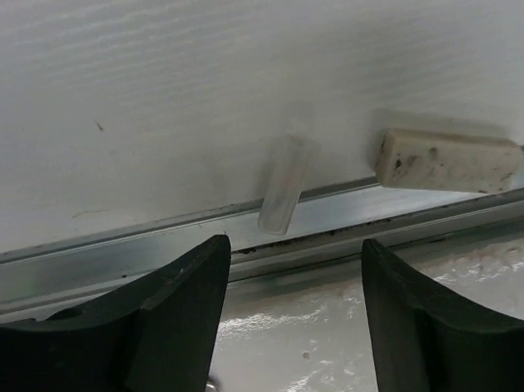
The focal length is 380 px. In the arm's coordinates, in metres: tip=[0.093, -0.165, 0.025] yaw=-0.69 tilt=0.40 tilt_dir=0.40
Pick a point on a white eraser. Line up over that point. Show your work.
White eraser: at (416, 160)
Spot straight below the gripper: (289, 226)
Error right in the picture ≈ 0.046 m
Error up in the picture ≈ 0.033 m
Picture right, in the arm's axes = (cos(yaw), sin(yaw)) = (cos(-0.69), sin(-0.69)) = (0.771, -0.637)
Picture up, in the arm's axes = (-sin(yaw), cos(yaw)) = (0.637, 0.771)
Move = error right · picture right + error up · picture up = 0.046 · (0.771, -0.637) + 0.033 · (0.637, 0.771) = (0.056, -0.004) m
Goal = tip + move = (0.093, -0.165) + (0.056, -0.004) = (0.149, -0.169) m
Length of the move = √(0.056² + (-0.004)²) = 0.056 m
Already lined up (within 0.02 m)? 0.056 ≥ 0.02, so no
